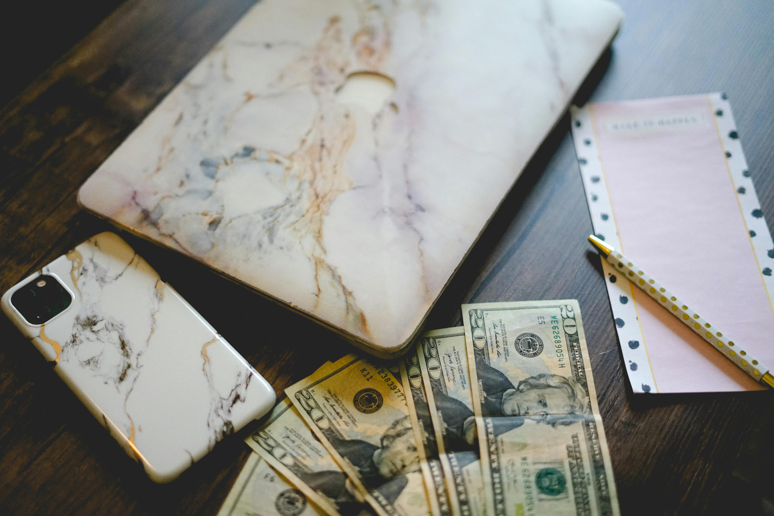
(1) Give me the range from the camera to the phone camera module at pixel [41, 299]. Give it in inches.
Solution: 13.4
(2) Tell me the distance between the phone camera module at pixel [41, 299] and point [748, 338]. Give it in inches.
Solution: 15.5
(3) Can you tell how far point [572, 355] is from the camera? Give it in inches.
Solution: 13.2
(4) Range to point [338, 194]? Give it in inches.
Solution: 13.7
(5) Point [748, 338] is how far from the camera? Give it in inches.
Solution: 12.9
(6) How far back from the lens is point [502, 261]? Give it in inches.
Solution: 14.3
